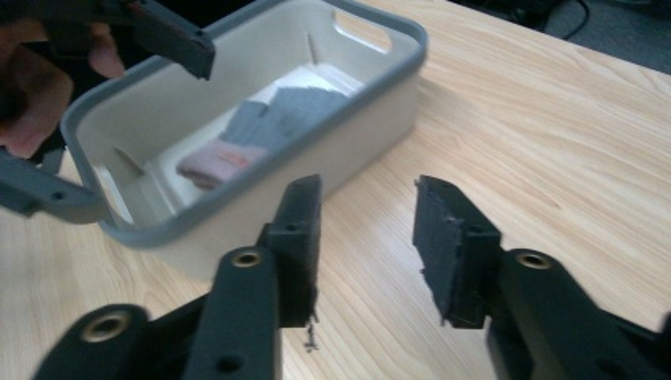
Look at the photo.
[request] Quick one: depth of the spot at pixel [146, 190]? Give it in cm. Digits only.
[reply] 33.4
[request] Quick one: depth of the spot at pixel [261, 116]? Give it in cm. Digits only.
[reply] 33.3
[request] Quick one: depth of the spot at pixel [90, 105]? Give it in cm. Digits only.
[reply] 29.9
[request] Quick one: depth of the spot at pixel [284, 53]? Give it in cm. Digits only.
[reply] 39.4
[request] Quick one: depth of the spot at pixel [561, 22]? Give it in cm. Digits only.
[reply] 138.1
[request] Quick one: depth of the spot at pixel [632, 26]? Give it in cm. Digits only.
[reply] 128.6
